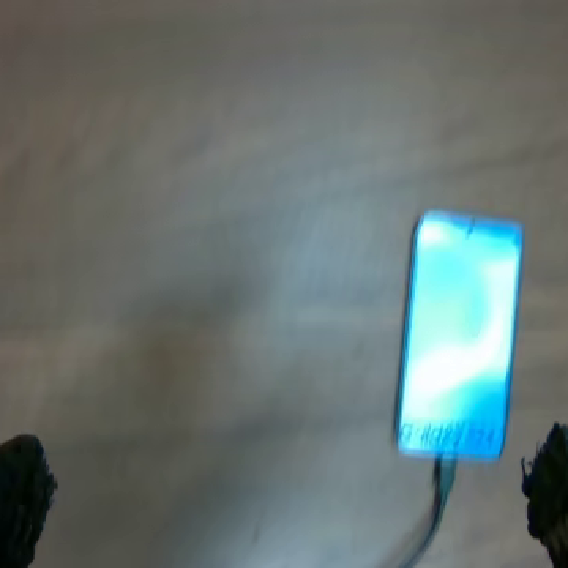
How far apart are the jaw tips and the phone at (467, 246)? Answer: Distance is 28.7 cm.
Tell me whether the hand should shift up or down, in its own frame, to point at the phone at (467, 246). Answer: Move down.
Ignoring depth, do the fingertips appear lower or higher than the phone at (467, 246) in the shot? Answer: The fingertips are lower in the shot.
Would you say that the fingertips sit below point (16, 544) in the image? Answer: No.
